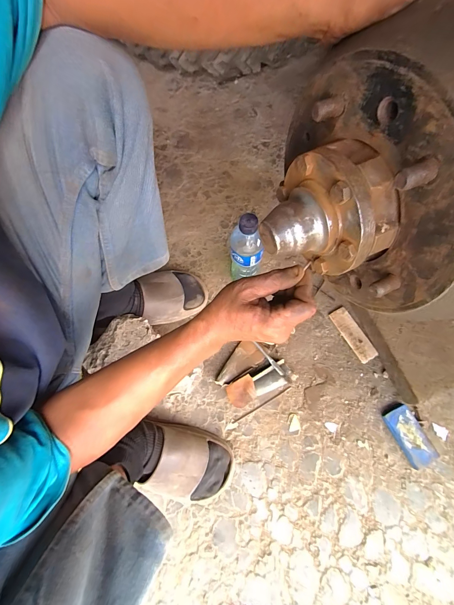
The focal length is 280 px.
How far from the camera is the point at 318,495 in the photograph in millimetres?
525

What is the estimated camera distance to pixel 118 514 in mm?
350

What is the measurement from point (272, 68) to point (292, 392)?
1023 millimetres

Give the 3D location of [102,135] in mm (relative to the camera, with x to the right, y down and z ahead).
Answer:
(-129, -174, 291)

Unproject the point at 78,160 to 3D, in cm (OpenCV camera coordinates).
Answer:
(-15.4, -14.8, 29.0)

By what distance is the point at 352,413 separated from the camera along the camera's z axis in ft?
1.908

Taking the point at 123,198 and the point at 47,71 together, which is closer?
the point at 47,71

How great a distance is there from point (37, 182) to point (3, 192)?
42 mm

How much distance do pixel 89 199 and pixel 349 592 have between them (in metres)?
0.724

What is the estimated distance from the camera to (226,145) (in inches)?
32.78

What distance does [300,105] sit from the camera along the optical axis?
272 mm

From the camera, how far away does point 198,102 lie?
0.886 metres

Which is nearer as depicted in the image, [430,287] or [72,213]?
[430,287]

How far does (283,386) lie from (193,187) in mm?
573

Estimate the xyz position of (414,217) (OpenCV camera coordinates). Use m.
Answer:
(0.140, -0.063, 0.209)

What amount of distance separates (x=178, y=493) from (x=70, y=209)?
490 millimetres

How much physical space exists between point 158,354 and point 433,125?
0.304m

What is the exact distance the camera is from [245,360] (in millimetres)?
607

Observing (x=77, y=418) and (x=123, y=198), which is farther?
(x=123, y=198)

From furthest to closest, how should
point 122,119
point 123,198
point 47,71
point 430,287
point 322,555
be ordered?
point 322,555 > point 123,198 > point 122,119 > point 47,71 > point 430,287

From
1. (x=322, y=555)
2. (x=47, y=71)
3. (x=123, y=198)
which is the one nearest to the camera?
(x=47, y=71)

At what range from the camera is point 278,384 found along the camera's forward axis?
0.594 meters

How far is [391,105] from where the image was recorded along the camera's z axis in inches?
7.63
